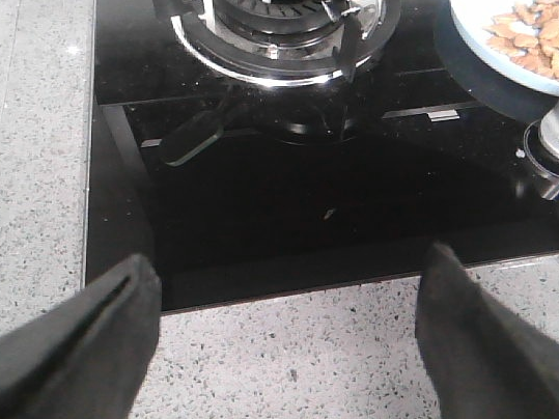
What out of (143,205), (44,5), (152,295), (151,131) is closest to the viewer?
(152,295)

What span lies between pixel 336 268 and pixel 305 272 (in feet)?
0.061

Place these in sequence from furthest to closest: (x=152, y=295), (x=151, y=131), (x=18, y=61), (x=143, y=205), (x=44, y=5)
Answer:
1. (x=44, y=5)
2. (x=18, y=61)
3. (x=151, y=131)
4. (x=143, y=205)
5. (x=152, y=295)

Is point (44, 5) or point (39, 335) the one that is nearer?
point (39, 335)

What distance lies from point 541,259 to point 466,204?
5.4 cm

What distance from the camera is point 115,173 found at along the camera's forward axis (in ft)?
1.092

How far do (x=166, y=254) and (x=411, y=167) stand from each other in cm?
16.7

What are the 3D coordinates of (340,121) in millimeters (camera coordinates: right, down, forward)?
(43, -62, 354)

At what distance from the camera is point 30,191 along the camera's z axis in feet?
1.080

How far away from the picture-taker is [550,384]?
0.071 m

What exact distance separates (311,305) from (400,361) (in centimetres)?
5.6

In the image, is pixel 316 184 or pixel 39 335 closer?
pixel 39 335

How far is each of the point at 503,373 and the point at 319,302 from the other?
0.707ft

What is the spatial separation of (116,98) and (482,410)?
33.6 cm

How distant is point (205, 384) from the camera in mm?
273

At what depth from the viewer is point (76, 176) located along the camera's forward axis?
1.096 feet

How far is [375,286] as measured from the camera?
299 mm

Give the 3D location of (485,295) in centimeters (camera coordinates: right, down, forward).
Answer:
(3.7, 1.5, 9.2)

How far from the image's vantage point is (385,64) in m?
0.381

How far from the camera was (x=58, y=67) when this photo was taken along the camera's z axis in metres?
0.380

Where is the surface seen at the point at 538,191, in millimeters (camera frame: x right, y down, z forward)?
(169, -12, 326)

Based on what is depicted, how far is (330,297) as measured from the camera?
0.295m

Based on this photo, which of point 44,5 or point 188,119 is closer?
point 188,119
